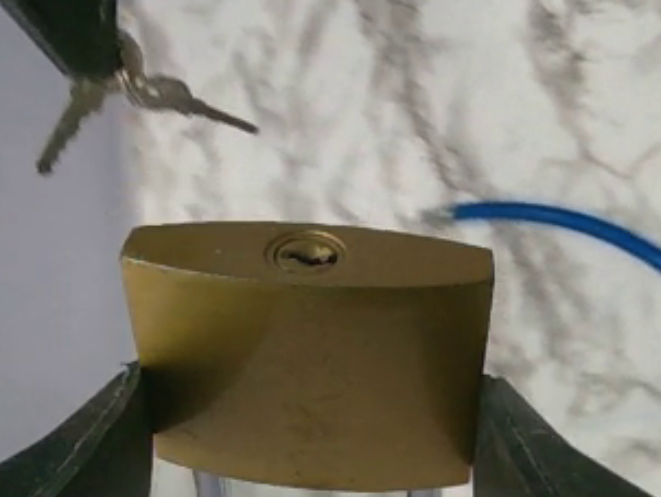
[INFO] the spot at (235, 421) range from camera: 14 centimetres.
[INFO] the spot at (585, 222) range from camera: 53 centimetres.
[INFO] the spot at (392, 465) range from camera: 14 centimetres.
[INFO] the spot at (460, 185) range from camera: 61 centimetres.
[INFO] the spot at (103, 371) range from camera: 86 centimetres.
